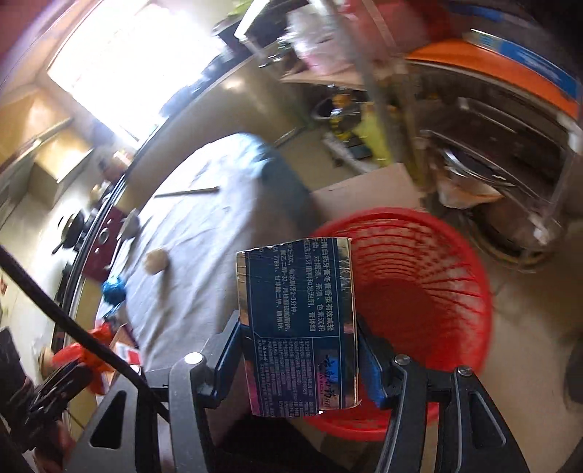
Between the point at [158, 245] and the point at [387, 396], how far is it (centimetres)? 50.6
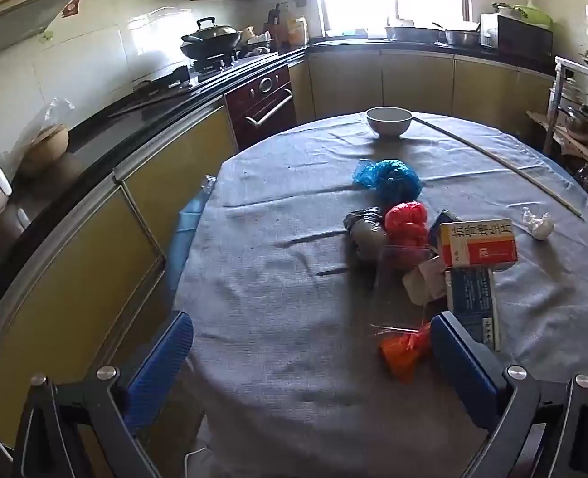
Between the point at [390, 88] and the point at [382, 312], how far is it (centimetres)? 149.7
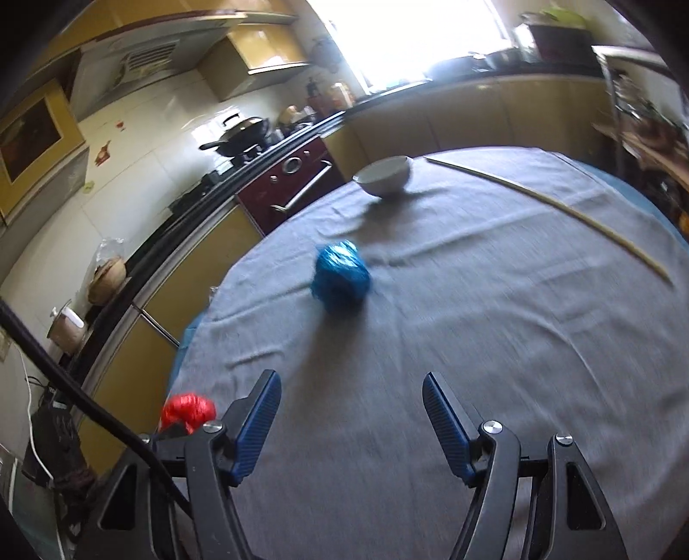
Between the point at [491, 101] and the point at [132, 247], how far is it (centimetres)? 179.0
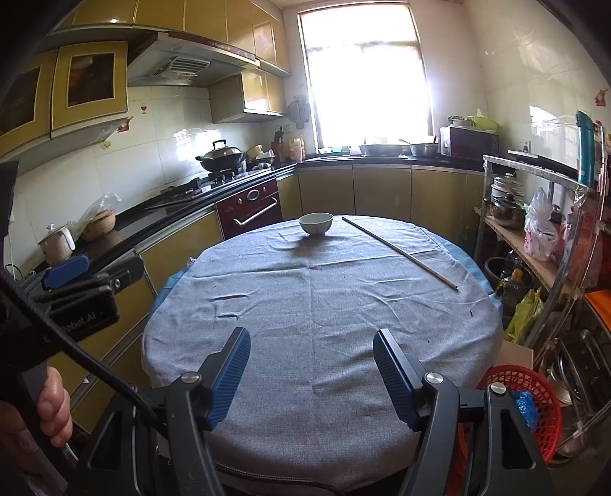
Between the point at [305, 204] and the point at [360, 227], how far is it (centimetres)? 110.4
